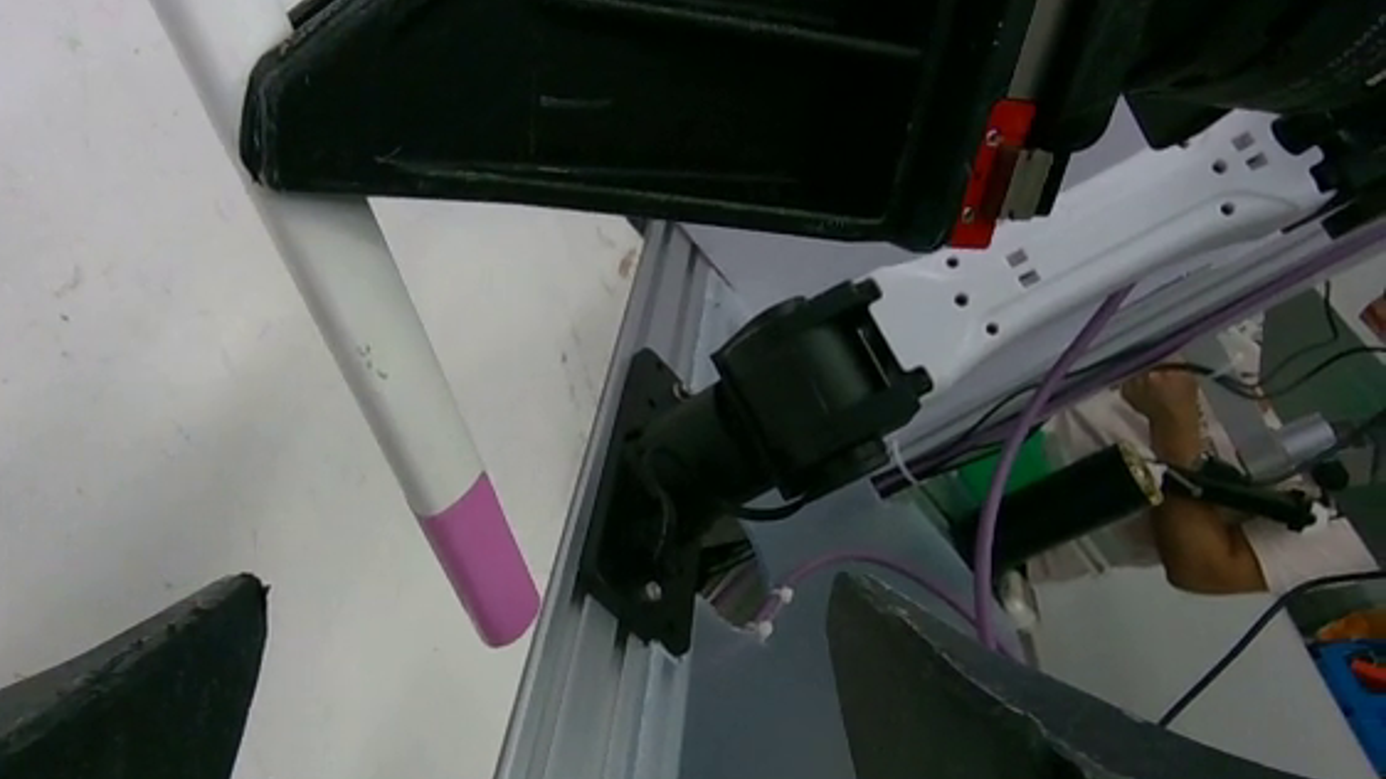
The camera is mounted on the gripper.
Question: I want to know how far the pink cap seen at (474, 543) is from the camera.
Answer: around 14.0cm

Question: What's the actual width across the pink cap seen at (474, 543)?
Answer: around 1.1cm

